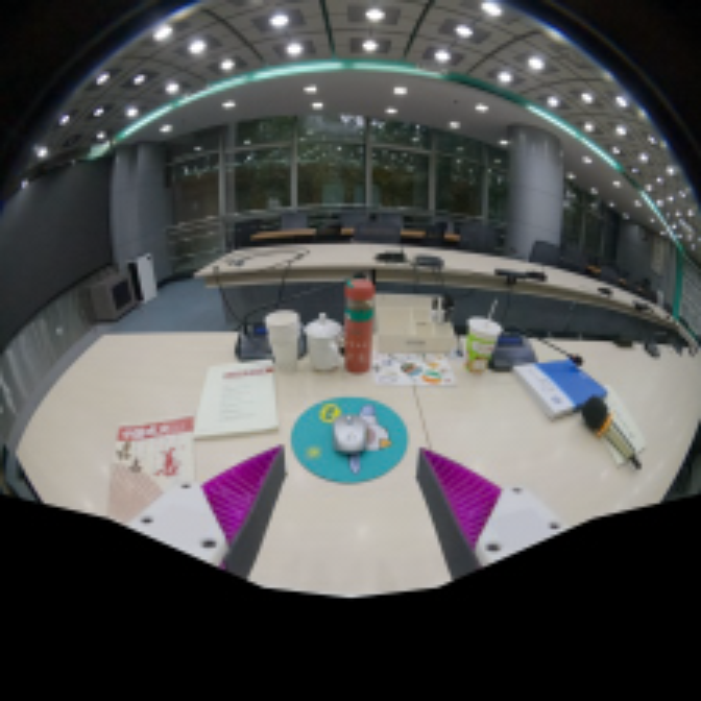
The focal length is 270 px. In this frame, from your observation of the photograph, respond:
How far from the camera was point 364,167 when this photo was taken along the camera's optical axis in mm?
4349

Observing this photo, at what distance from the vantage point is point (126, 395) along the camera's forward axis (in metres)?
0.551

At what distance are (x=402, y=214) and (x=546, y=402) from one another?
515.2 cm

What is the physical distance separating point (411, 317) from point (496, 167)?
6141mm

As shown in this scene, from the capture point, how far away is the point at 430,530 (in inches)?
12.94

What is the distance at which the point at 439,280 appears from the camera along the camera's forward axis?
1.724 m

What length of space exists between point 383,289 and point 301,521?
6.303 feet

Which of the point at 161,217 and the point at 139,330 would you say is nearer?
the point at 139,330

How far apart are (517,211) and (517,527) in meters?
4.687

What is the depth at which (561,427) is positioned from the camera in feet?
1.587

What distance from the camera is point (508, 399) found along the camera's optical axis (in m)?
0.588

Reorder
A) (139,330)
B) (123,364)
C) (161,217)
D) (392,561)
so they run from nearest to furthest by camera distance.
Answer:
(392,561) → (123,364) → (139,330) → (161,217)

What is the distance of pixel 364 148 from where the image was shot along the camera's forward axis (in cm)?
414.1

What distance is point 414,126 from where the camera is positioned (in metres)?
3.944

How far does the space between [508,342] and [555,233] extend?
3.930 m

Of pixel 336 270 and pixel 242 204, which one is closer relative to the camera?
pixel 336 270

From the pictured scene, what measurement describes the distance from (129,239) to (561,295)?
559.1 cm

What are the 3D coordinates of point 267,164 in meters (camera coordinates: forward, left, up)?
(4.036, 1.544, 3.429)

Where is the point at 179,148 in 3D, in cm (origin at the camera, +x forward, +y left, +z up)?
(332.5, 333.6, 391.8)

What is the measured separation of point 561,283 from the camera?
1776 mm

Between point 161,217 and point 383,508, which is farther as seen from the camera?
point 161,217

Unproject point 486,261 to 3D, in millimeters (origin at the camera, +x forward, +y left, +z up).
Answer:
(2109, -1190, 775)

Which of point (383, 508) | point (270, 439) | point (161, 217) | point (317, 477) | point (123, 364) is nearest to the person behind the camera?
point (383, 508)
